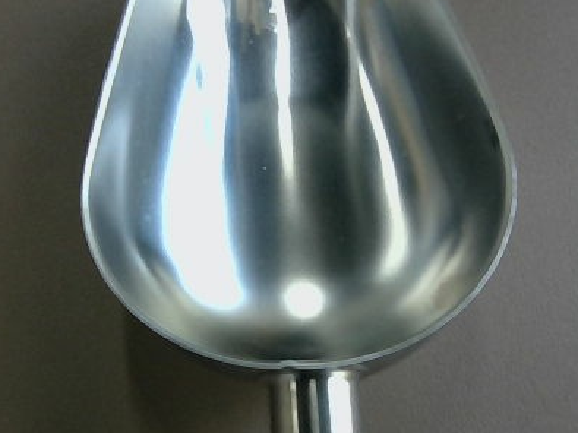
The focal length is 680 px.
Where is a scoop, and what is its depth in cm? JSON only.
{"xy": [297, 196], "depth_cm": 17.1}
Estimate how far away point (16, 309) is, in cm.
19.1
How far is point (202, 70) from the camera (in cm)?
17.8
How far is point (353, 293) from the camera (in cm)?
15.8
